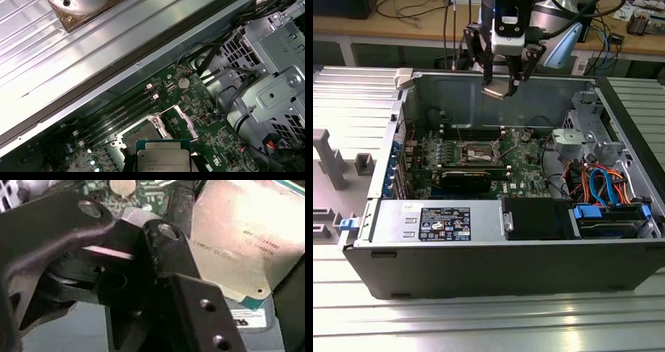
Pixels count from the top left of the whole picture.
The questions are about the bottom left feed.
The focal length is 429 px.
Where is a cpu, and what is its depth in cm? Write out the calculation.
Location: (257, 236)
Opposite edges: (194, 203), (298, 260)
Size in pixels = sqrt((298 - 194)^2 + (260 - 203)^2) = 119 px
Actual size ≈ 4.2 cm
Depth = focal length * actual size / size in pixels = 429 * 4.2 / 119 = 15.1 cm
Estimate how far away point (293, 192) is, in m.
0.140
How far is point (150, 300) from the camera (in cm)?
9.7
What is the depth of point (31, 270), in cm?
8.5
